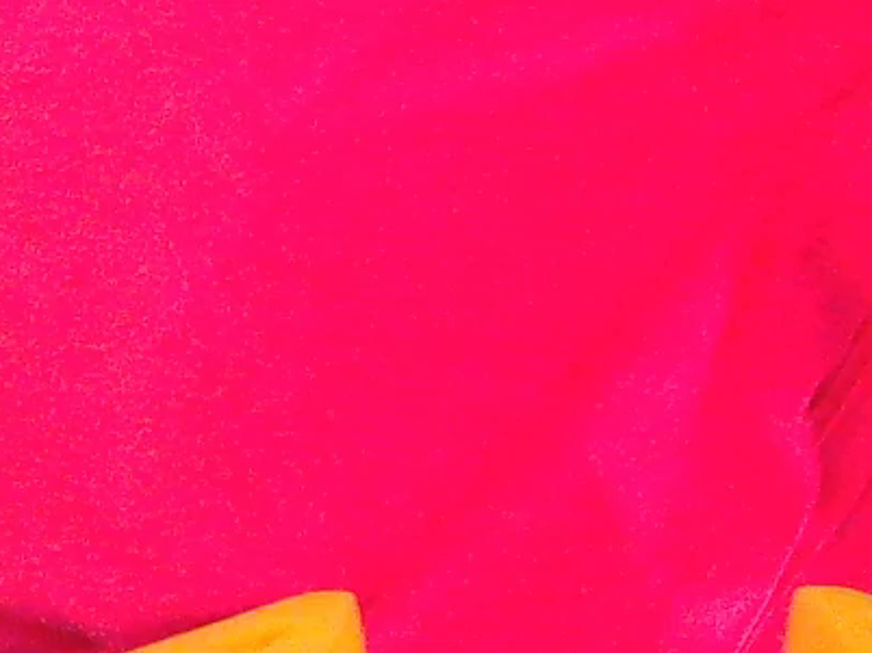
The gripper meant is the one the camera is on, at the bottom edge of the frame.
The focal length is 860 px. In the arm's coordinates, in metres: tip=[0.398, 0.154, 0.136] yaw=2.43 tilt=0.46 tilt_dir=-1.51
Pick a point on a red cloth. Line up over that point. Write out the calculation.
Red cloth: at (565, 224)
Going straight down, the gripper lands at: (731, 394)
Error right in the picture ≈ -0.042 m
Error up in the picture ≈ 0.041 m
Picture right, in the arm's axes = (cos(yaw), sin(yaw)) = (cos(2.43), sin(2.43)) = (-0.757, 0.653)
Picture up, in the arm's axes = (-sin(yaw), cos(yaw)) = (-0.653, -0.757)
Move = error right × picture right + error up × picture up = -0.042 × (-0.757, 0.653) + 0.041 × (-0.653, -0.757) = (0.005, -0.058) m
Goal = tip + move = (0.398, 0.154) + (0.005, -0.058) = (0.403, 0.096) m
Distance to move = √(0.005² + (-0.058)²) = 0.058 m
Already lined up (within 0.02 m)? 0.058 ≥ 0.02, so no
